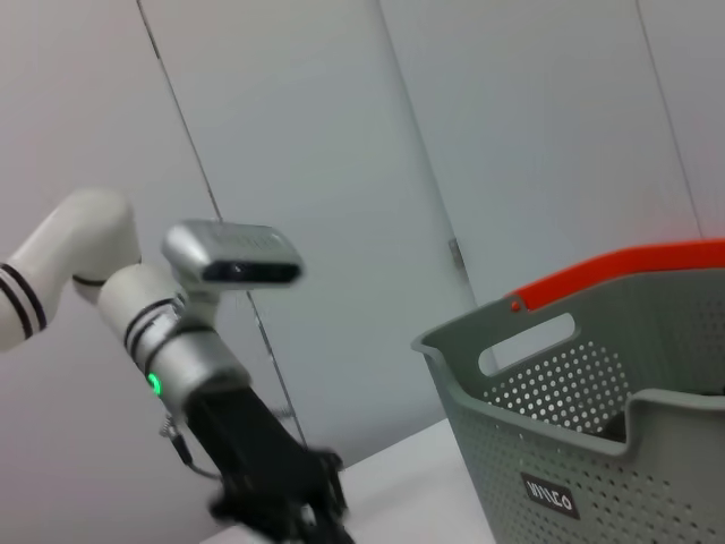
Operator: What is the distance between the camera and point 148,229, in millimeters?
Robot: 897 mm
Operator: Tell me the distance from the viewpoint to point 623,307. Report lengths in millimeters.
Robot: 667 mm
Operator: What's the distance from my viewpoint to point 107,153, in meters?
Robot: 0.880 m
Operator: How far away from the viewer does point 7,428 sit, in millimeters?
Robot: 869 mm
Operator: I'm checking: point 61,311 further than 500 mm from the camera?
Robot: Yes
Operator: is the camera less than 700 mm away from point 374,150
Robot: No
